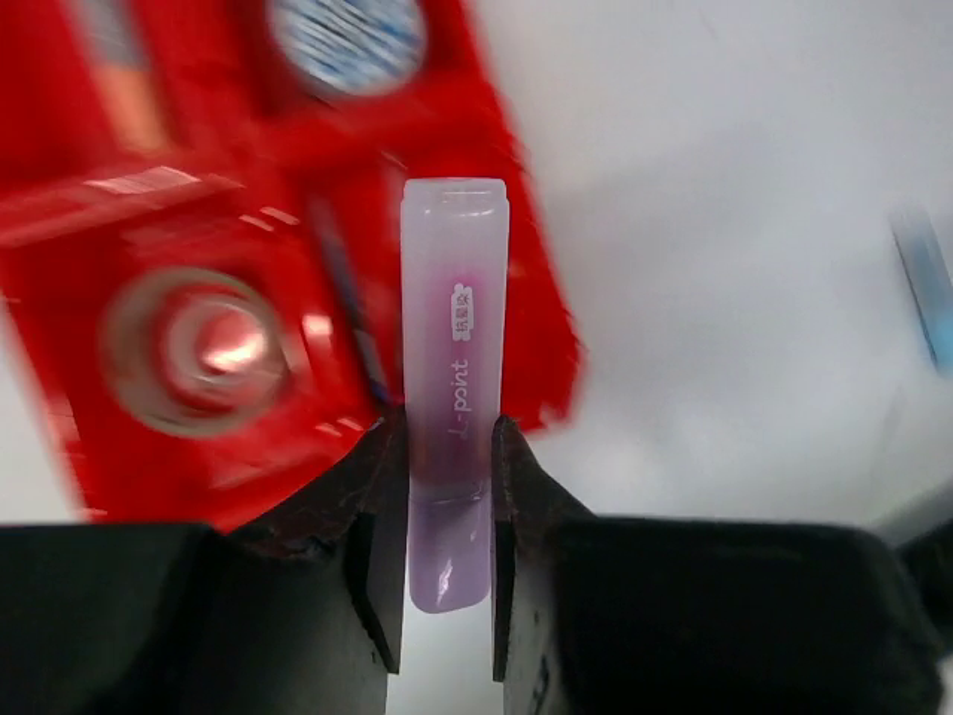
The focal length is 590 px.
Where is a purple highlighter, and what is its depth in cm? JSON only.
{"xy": [454, 219], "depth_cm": 12.2}
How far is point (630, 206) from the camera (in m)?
0.369
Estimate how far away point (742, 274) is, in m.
0.387
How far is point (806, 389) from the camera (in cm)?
40.3
